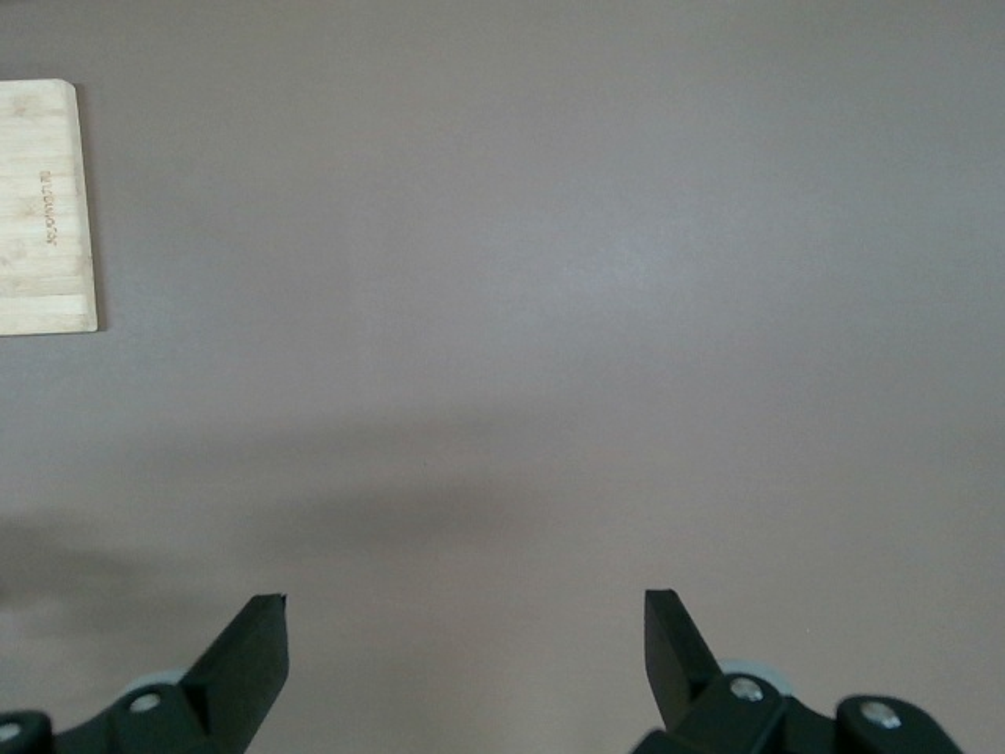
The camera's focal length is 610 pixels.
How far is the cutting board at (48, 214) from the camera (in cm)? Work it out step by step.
Real size ≈ 23.7 cm
Edge pixels: (48, 80), (48, 332)
Size in the image = 332 - 80 = 252 px
Depth = focal length * real size / size in the image = 610 * 23.7 / 252 = 57.4 cm
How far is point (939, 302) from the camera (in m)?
0.58
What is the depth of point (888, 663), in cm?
60.9
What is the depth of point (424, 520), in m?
0.61
